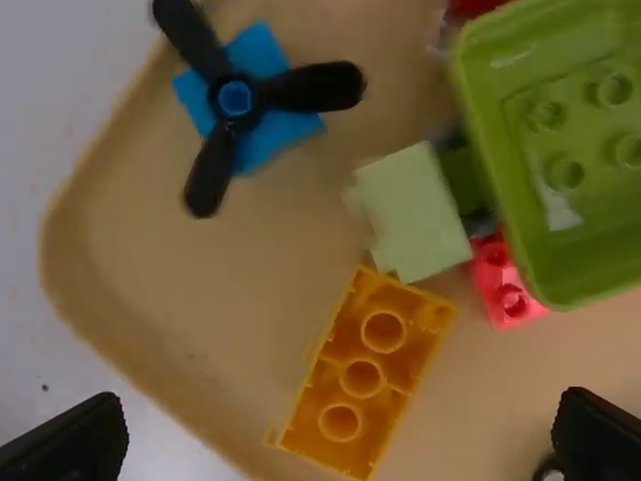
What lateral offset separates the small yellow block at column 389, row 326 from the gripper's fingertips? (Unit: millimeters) right by 15 millimetres
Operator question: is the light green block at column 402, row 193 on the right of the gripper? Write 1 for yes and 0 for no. 1
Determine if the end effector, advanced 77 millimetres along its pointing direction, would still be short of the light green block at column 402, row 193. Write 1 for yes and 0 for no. 0
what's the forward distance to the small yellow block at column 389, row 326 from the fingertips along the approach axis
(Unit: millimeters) 42 millimetres
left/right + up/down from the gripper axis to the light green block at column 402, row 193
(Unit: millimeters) right by 16 millimetres; up by 35 millimetres
